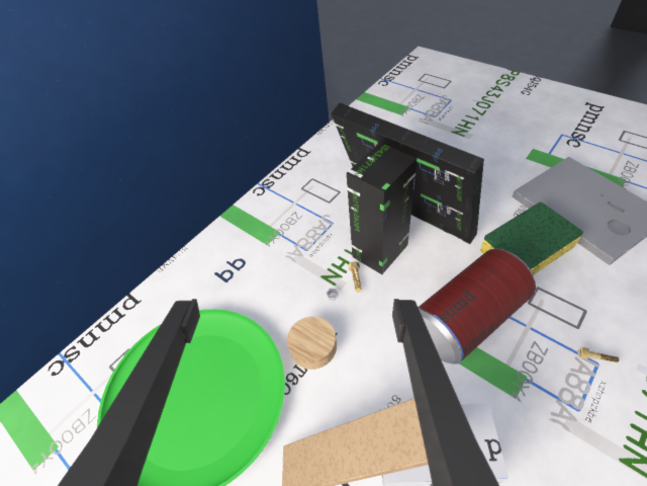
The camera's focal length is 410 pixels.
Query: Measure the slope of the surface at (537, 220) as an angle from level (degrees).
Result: 0
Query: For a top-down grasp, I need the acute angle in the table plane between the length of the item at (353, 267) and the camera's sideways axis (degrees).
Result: 84
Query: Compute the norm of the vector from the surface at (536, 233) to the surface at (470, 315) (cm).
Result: 16.4
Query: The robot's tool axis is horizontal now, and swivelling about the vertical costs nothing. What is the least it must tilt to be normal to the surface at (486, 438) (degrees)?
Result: 90
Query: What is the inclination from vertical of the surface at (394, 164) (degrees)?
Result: 90
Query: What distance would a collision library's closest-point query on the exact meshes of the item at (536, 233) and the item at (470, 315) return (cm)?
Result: 1.5
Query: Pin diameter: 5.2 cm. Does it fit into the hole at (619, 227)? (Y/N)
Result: N
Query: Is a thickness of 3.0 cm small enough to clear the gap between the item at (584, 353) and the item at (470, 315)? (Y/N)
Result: Y
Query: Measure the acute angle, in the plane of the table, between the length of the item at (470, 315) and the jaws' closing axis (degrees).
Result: 37
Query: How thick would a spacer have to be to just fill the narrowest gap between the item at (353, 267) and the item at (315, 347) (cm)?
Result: 5.5
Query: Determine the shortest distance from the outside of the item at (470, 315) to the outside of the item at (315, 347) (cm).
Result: 8.1
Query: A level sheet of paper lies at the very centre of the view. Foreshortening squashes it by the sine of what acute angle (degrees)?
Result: 51
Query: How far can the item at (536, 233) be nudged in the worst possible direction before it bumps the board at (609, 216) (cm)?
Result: 0.6
